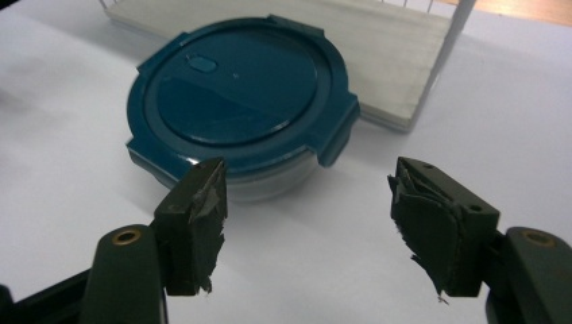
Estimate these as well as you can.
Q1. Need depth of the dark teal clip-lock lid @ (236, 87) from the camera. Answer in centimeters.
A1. Around 19.3cm

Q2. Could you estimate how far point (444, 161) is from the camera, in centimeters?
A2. Around 22.7cm

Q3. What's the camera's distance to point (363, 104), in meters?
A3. Around 0.248m

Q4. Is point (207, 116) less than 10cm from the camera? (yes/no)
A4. No

